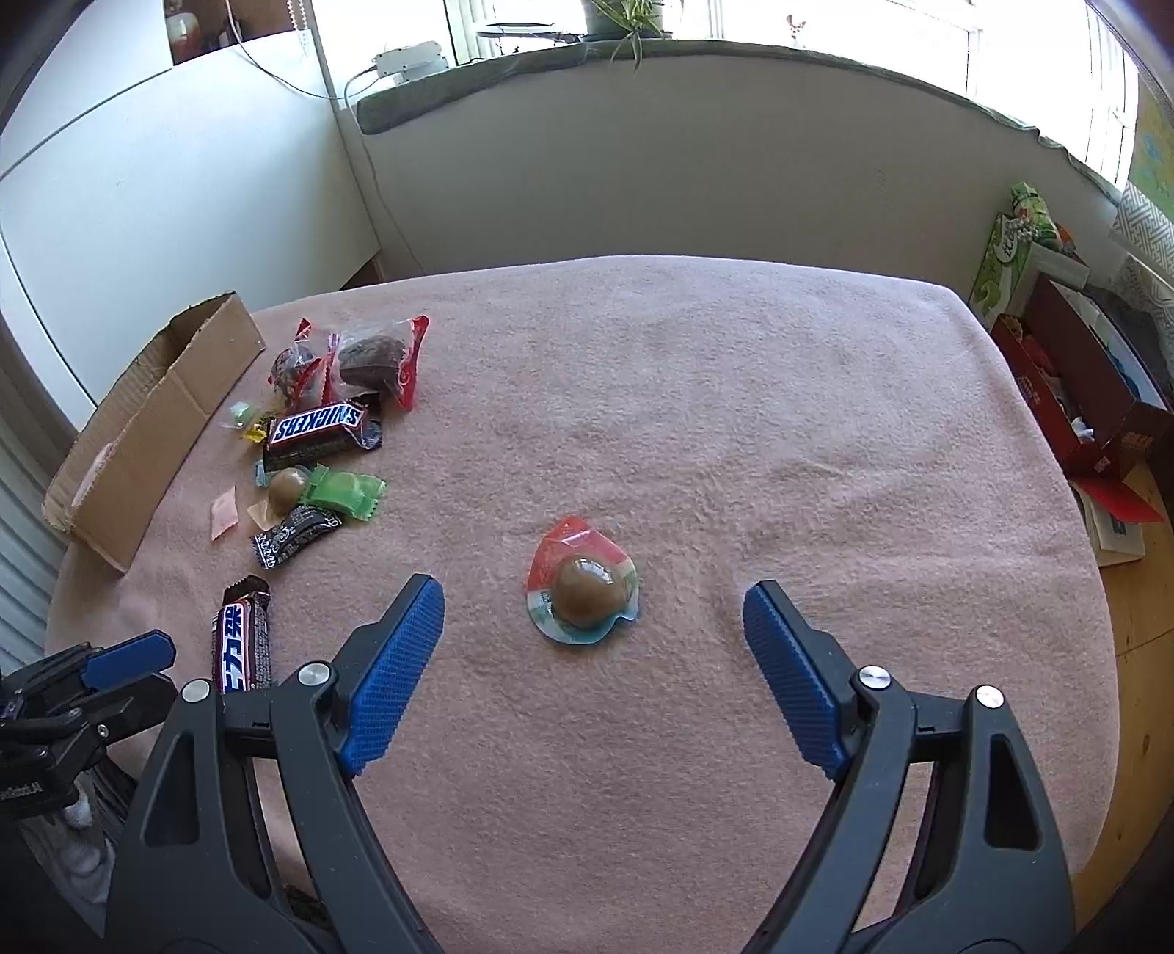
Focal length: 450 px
1. Planning a pinch grasp on the round candy at <588, 591>: how wide is it?
2.6 centimeters
2. Give an estimate of the distance between the round candy at <588, 591> and the green candy at <344, 492>.
13.7 centimeters
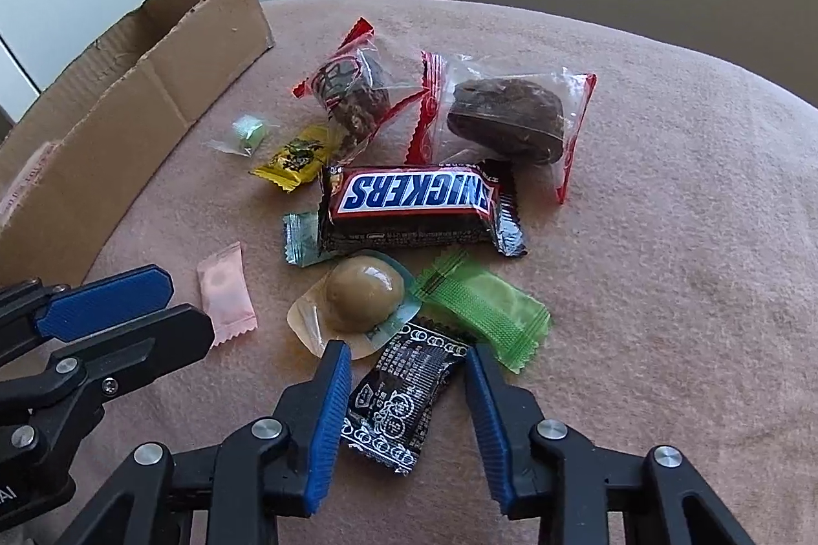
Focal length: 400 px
3. Planning a pinch grasp on the black candy packet at <392, 403>: how wide is it?
2.2 centimeters
4. Give an estimate of the distance between the cardboard box at <72, 167> and the black candy packet at <392, 403>.
18.8 centimeters
